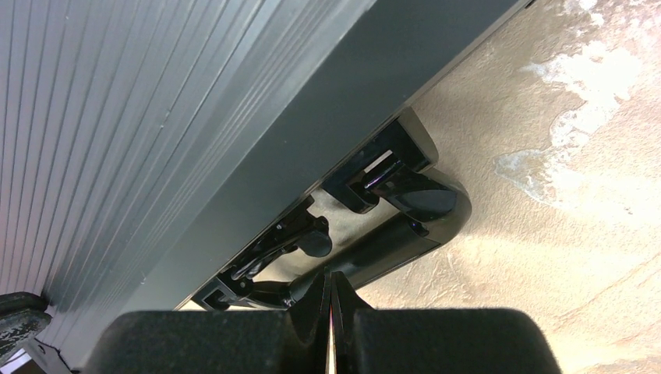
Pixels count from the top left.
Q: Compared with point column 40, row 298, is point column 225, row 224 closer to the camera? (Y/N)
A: Y.
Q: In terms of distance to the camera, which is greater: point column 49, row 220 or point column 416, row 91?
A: Point column 49, row 220.
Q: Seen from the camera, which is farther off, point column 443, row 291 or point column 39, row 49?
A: Point column 443, row 291.
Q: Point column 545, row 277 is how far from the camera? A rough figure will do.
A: 6 in.
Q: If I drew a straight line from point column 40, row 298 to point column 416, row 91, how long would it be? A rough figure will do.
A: 7 in.
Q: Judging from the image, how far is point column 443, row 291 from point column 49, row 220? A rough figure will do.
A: 7 in.
